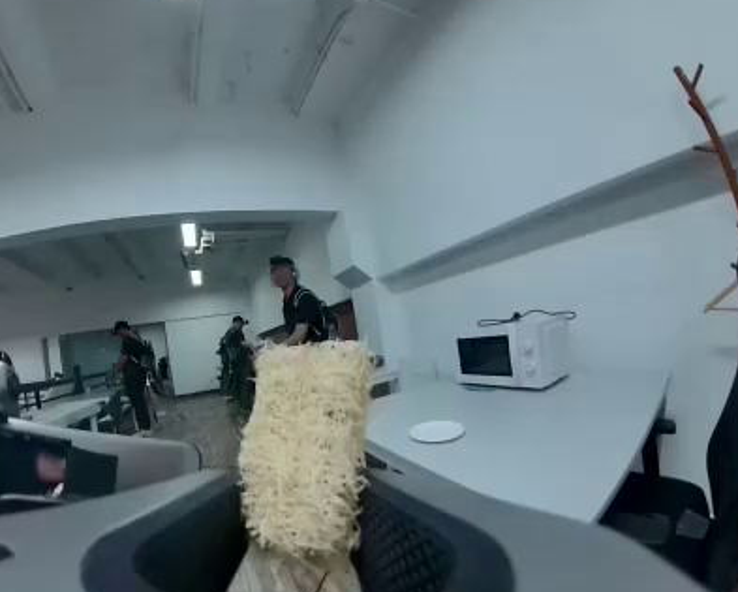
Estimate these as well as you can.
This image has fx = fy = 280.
- I'm trying to tell which is farther from the camera, the spot at (491, 414) or the spot at (184, 119).
- The spot at (184, 119).
- Depth to the spot at (513, 247), please.
- 1.55 m.
- The spot at (215, 322) is how far from the camera?
- 5.17 m.
- Not the pixel distance, the real one: how far is the spot at (524, 235) from the spot at (513, 247)?
- 0.09 m.
- Give me the depth of the spot at (524, 235).
- 1.49 m.
- Need the closer of the spot at (400, 318) and the spot at (87, 346) to the camera.
- The spot at (400, 318).
